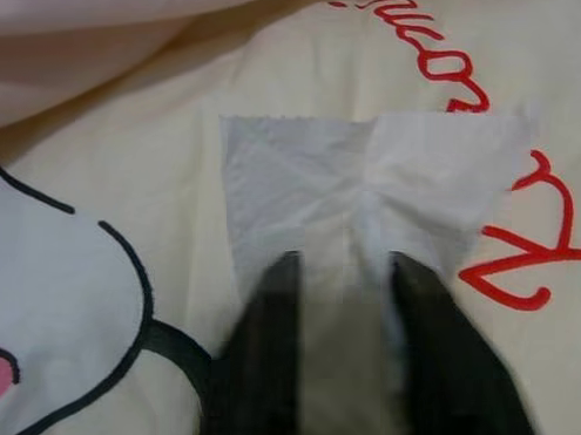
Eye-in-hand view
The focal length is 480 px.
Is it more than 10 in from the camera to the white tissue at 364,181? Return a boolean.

False

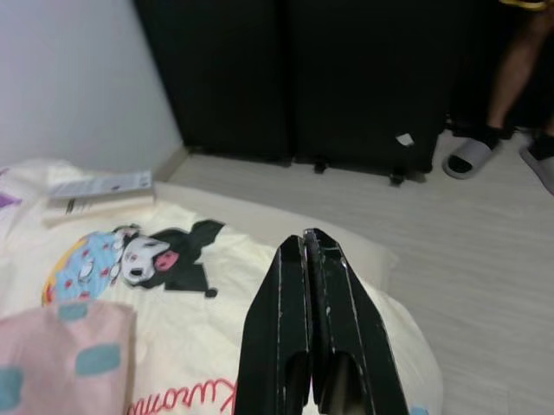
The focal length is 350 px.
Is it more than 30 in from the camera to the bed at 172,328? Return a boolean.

False

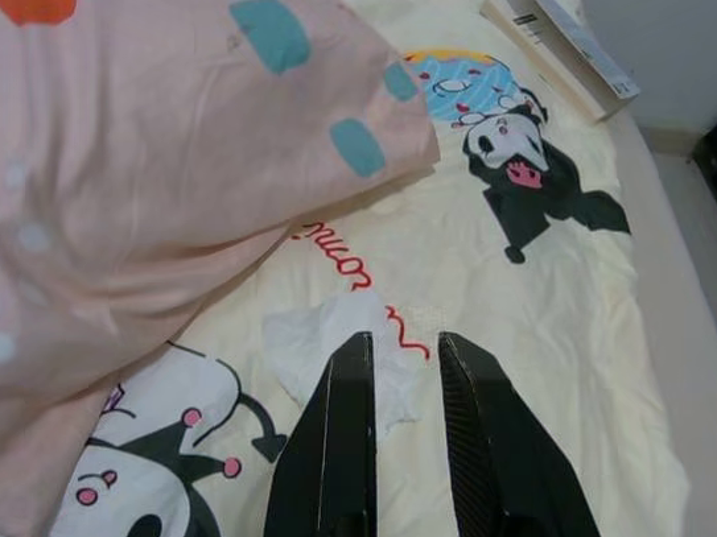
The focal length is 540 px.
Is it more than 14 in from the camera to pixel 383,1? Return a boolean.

True

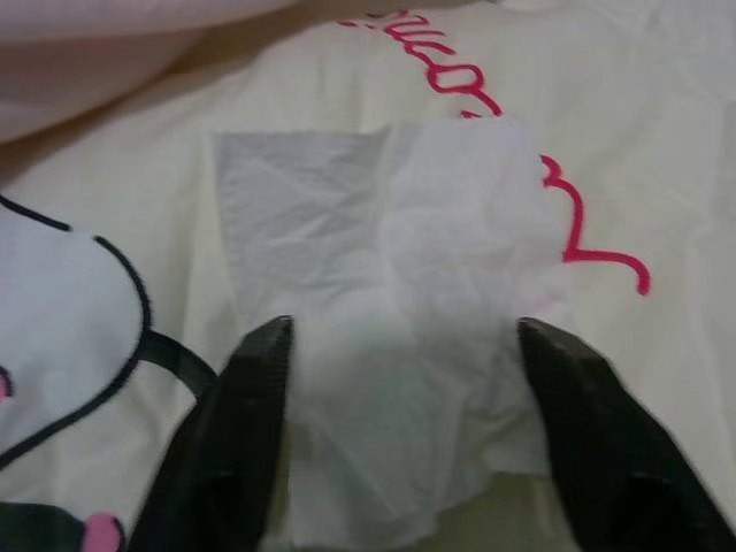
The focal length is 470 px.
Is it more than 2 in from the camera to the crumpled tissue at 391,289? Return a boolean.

True

